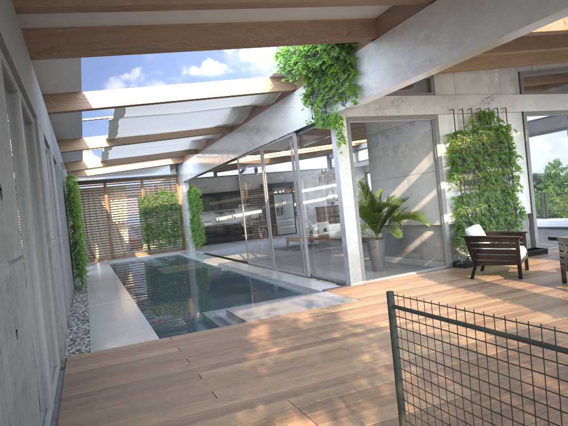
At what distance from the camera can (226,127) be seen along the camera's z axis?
1272cm

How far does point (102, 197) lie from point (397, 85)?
611 inches

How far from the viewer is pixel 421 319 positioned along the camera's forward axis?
17.2ft

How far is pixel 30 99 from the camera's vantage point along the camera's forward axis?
4267 mm

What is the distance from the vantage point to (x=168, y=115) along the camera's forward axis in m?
10.4

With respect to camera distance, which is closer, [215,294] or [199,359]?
[199,359]

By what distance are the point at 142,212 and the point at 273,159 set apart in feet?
34.9

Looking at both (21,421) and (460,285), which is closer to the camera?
(21,421)

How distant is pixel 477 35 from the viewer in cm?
485

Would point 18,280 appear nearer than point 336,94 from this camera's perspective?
Yes

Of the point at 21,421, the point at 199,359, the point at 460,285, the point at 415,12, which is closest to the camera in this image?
the point at 21,421

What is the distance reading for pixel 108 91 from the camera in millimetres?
7663

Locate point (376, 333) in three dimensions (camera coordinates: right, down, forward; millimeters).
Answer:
(921, 1195, 4874)

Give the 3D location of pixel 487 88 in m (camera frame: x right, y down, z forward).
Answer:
(3.70, -2.26, 8.93)

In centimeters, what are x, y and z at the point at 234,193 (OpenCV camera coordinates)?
(-227, -90, 2248)

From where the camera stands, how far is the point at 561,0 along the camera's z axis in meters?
4.00

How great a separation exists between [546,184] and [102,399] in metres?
8.79

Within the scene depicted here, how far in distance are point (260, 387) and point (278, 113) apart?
6815 mm

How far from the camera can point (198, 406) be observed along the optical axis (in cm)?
349

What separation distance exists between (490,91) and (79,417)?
838cm

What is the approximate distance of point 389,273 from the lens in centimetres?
806

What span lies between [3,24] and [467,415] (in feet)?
11.8

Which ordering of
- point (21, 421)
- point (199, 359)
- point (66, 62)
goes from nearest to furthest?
point (21, 421) → point (199, 359) → point (66, 62)
